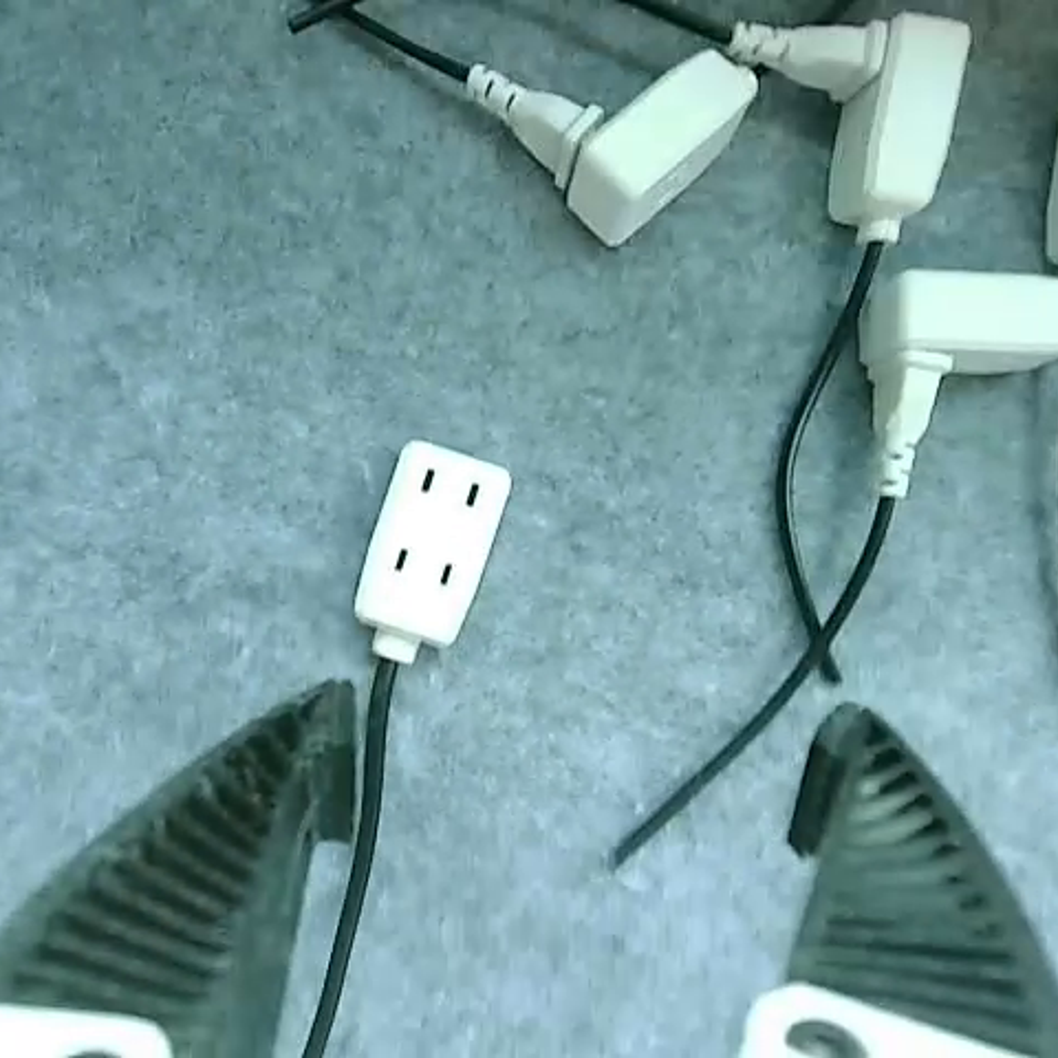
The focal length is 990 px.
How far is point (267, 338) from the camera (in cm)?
27.7
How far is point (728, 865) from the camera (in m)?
0.27
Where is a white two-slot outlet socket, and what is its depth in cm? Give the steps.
Location: (444, 501)
Edges: (392, 659), (461, 455)
Size in the image = sqrt((461 - 392)**2 + (659 - 455)**2) = 215 px
Real size ~ 5.6 cm
Depth = focal length * real size / size in the image = 990 * 5.6 / 215 = 25.8 cm
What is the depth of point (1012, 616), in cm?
27.9
